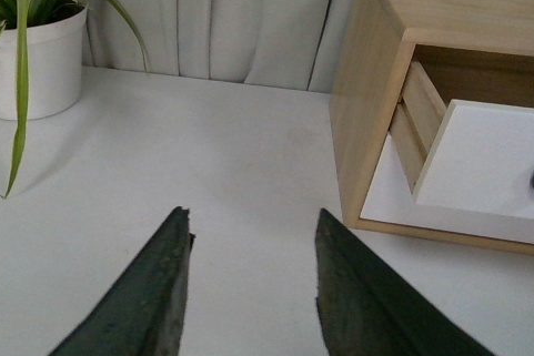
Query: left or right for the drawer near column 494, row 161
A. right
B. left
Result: A
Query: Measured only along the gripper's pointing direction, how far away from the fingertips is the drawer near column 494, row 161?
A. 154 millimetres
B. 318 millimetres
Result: A
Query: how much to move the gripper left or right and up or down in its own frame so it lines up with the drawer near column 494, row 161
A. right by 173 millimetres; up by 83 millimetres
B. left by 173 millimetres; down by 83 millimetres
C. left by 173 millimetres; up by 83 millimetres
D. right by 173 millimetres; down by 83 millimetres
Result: D
